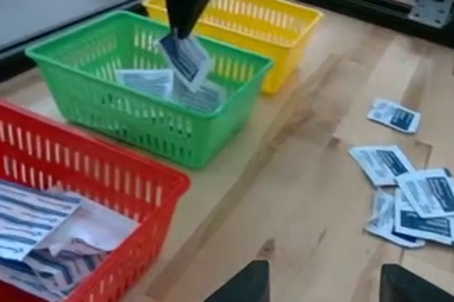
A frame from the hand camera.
> Should the gripper move to the right or to the left in order to pull away from the held packet at 186,59?
A) right
B) left
A)
> Considering the location of the held packet at 186,59, what displacement along the camera's left/right, up/down and forward/back would the green basket at 136,98 need to reach it?
A) 0.029 m right; 0.034 m down; 0.025 m forward
B) 0.029 m left; 0.034 m down; 0.025 m forward
C) 0.029 m left; 0.034 m up; 0.025 m forward
D) 0.029 m right; 0.034 m up; 0.025 m forward
D)
